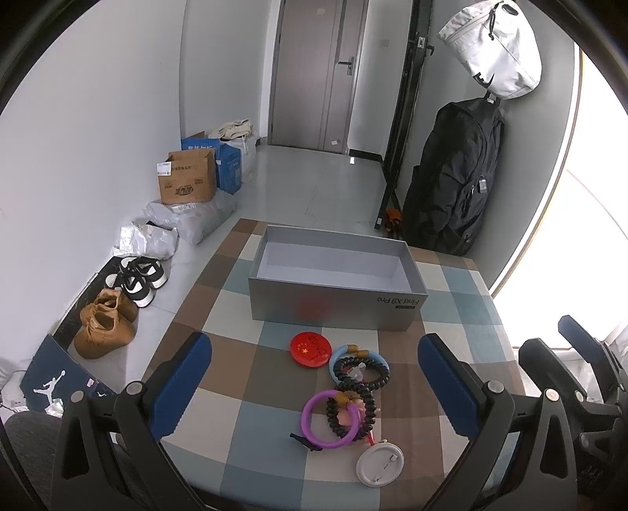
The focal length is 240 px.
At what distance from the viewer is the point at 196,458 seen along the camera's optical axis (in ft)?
0.437

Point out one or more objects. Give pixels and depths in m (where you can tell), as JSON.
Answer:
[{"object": "checked tablecloth", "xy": [274, 377], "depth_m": 0.206}, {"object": "light blue ring", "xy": [358, 363]}, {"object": "door", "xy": [314, 74], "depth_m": 1.788}, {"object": "white round badge", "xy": [379, 463], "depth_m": 0.143}, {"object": "purple ring", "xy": [329, 420]}, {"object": "black backpack", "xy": [455, 177], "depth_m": 0.436}]

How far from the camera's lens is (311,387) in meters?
0.203

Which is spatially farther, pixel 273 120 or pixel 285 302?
pixel 273 120

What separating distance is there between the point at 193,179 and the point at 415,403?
1113 millimetres

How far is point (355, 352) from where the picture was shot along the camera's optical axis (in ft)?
0.760

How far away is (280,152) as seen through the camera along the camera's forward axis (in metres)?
2.145

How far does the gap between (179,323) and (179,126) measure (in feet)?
4.224

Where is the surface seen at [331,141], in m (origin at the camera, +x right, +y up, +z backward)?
(0.187, 1.296, -2.243)

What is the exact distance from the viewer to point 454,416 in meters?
0.063

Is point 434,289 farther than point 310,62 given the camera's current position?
No

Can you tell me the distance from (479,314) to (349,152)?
236.8 centimetres

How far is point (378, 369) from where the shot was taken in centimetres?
21.2

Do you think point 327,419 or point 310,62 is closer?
point 327,419

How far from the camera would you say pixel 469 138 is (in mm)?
374

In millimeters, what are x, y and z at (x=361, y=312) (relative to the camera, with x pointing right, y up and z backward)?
(49, -45, -240)

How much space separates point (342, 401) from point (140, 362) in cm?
69.0

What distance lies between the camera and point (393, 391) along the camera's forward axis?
0.205 m
